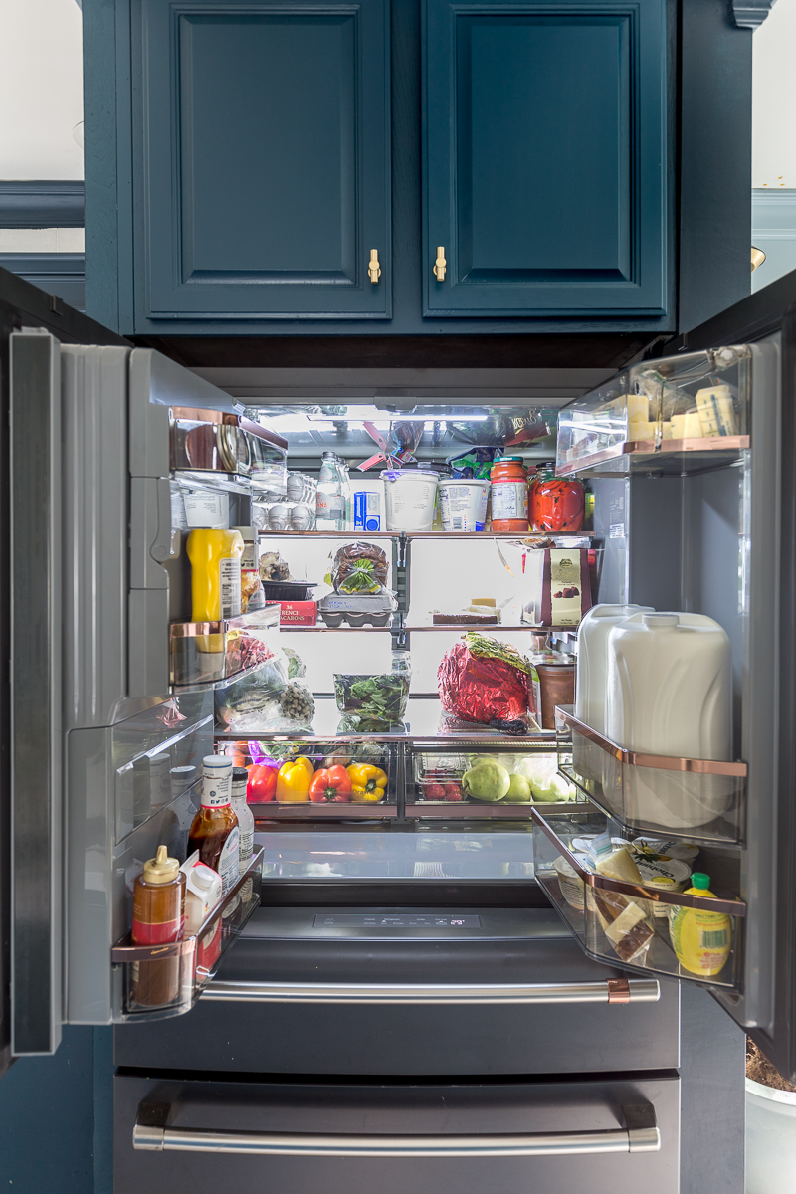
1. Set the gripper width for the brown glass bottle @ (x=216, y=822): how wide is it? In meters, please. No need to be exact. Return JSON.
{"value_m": 0.06}
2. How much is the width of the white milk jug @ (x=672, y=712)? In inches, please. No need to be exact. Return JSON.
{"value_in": 6}
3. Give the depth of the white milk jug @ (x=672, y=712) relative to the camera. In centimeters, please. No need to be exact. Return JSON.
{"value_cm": 98}
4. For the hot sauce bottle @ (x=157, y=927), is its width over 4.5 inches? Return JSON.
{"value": false}
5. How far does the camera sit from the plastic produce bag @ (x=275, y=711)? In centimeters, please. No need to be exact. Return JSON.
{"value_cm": 146}
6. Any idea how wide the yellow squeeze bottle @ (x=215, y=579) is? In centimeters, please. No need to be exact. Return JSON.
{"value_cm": 6}
